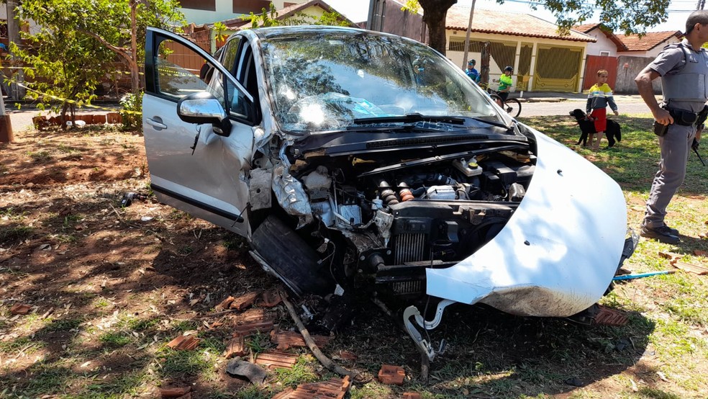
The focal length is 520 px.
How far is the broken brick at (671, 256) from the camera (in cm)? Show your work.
Opposite edges: (658, 252), (679, 259)
Actual span ≈ 20.0 cm
Span in the image = sqrt((679 - 658)^2 + (259 - 252)^2) = 22 px
Distance = focal length * actual span / span in the image = 520 * 20.0 / 22 = 472.7 cm
